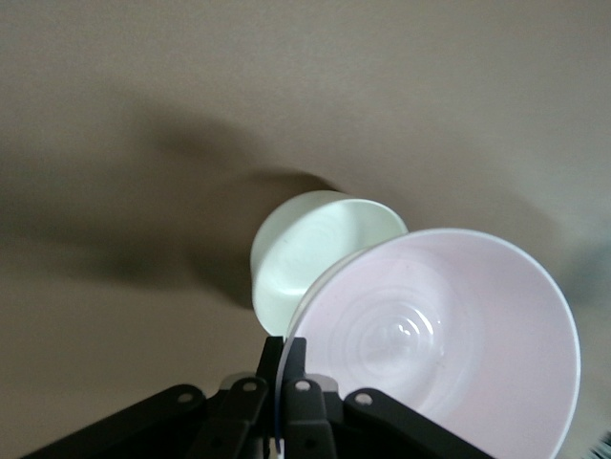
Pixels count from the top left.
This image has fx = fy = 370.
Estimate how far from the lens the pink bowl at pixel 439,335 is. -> It's about 175 mm away.
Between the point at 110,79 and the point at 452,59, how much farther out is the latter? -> That's about 71 mm.
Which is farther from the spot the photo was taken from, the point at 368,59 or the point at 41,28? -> Probably the point at 368,59.
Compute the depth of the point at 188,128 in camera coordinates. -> That's 209 mm.
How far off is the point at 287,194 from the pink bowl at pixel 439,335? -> I get 132 mm.
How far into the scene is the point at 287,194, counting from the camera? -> Somewhere near 253 mm.
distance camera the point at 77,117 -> Roughly 186 mm.
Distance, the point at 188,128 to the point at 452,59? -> The distance is about 185 mm.
